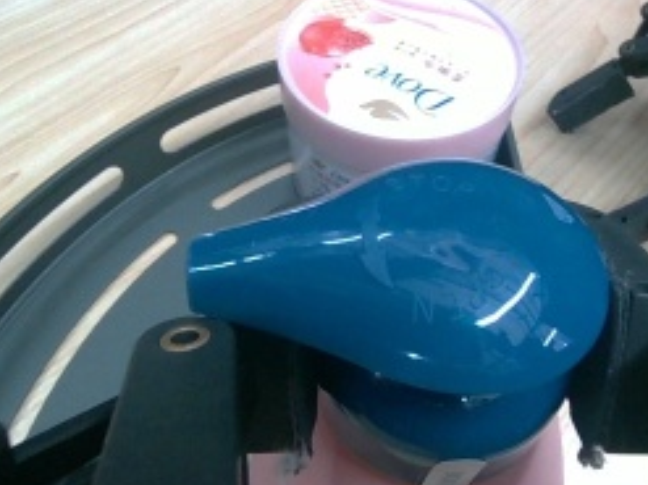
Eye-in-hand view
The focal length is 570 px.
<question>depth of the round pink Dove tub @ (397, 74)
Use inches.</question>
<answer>8 inches.</answer>
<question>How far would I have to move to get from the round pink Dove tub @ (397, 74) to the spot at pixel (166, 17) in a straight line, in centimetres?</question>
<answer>20 centimetres.</answer>
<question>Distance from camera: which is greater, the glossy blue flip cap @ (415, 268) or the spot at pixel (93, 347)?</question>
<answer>The spot at pixel (93, 347).</answer>
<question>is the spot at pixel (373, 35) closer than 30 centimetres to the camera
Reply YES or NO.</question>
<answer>YES.</answer>
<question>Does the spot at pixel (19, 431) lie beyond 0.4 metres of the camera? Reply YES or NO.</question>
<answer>NO.</answer>
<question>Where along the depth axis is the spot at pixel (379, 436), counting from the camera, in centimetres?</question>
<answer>8 centimetres.</answer>
